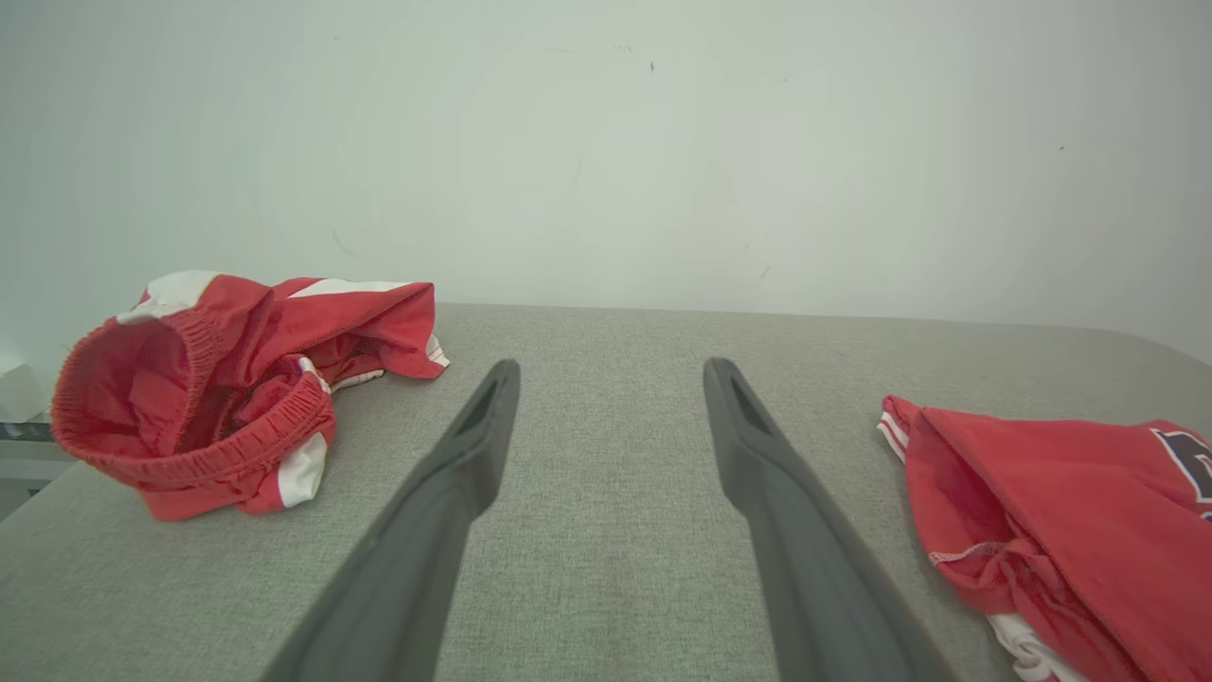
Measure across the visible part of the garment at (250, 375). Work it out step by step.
Real size: about 12.5 cm
Endpoints: (250, 280), (250, 512)
Size in pixels = 512 - 280 = 232 px
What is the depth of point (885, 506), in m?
0.246
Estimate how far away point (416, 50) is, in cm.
50.8
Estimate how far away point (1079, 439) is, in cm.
24.9
